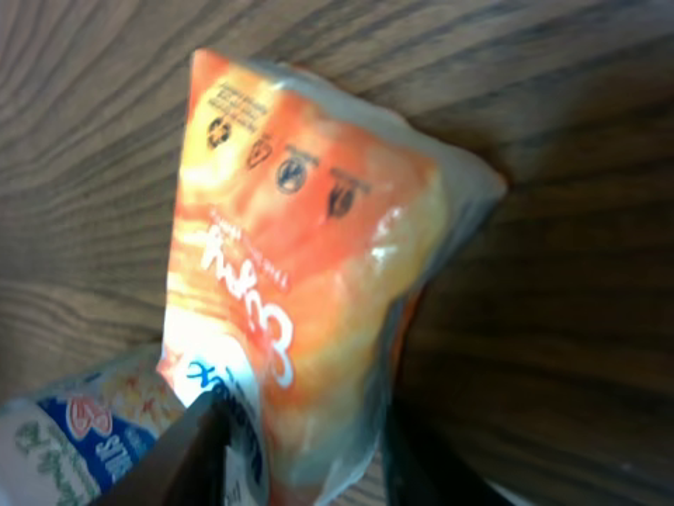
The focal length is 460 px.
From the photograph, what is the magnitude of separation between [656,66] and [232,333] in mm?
76

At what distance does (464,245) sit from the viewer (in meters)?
0.08

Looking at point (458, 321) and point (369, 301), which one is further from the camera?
point (458, 321)

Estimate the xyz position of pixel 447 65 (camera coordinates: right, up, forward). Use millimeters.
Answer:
(19, 32, 78)

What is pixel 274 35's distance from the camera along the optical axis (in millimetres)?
96

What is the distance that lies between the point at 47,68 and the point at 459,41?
0.14 meters

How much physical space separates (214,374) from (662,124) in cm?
8.5

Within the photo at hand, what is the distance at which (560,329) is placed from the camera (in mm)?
77

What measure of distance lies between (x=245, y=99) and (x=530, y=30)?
0.04 m

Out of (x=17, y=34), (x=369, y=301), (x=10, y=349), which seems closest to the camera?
(x=369, y=301)

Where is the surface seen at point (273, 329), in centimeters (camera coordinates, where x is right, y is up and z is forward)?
(-1.0, -1.2, 7.0)

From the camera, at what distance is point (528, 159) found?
74 millimetres

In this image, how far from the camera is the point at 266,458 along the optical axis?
7.9 cm

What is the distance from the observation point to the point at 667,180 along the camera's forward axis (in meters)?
0.07

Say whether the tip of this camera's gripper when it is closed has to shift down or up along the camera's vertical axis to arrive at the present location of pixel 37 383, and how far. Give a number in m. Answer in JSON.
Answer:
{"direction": "down", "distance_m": 0.032}

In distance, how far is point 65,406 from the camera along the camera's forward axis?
0.10m

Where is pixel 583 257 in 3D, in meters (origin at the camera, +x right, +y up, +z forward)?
(0.039, -0.001, 0.073)

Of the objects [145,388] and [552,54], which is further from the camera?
[145,388]

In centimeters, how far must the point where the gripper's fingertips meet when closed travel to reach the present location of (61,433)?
5.8

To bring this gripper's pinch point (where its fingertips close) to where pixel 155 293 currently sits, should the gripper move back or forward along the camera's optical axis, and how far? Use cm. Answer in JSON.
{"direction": "forward", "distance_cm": 4.9}

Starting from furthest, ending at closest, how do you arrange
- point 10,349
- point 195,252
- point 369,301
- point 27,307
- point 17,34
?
point 10,349, point 27,307, point 17,34, point 195,252, point 369,301

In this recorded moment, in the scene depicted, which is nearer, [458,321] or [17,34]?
[458,321]

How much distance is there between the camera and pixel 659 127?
6.4 centimetres

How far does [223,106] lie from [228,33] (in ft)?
0.13

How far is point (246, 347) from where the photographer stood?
7.8 cm

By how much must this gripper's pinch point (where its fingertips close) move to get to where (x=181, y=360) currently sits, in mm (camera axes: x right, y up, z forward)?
(-29, 11, 3)

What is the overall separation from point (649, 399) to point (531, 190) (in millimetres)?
37
